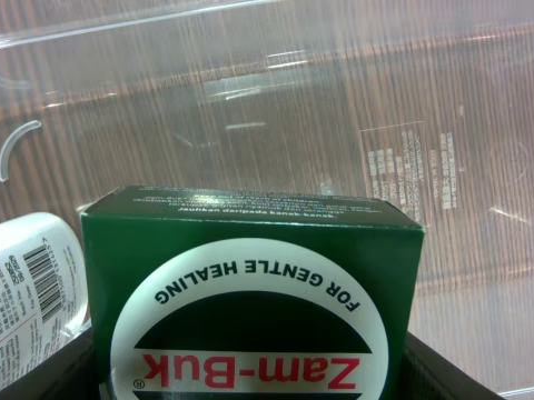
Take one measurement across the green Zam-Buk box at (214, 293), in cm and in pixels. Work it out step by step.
Actual size ≈ 6.3 cm
Opposite edges: (89, 292), (412, 295)
Size in pixels = √((412 - 89)² + (295 - 292)²) = 323 px
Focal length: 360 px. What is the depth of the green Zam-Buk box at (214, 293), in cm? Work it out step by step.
Depth = focal length · actual size / size in pixels = 360 · 6.3 / 323 = 7.0 cm
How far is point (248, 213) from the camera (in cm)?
7.1
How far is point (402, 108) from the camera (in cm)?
16.3
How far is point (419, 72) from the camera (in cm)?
16.1
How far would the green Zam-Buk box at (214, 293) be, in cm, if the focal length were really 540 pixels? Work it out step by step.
Depth = focal length · actual size / size in pixels = 540 · 6.3 / 323 = 10.5 cm
